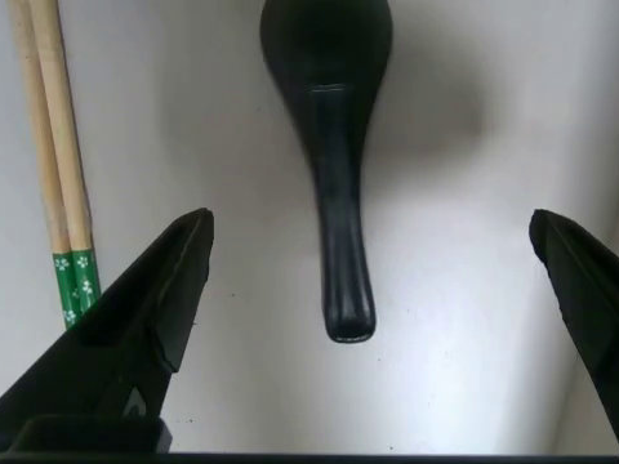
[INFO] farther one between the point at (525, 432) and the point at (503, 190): the point at (525, 432)
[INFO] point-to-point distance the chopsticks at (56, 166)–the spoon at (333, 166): 0.115 metres
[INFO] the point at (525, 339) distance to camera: 0.212 metres
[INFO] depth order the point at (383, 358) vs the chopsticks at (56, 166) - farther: the point at (383, 358)
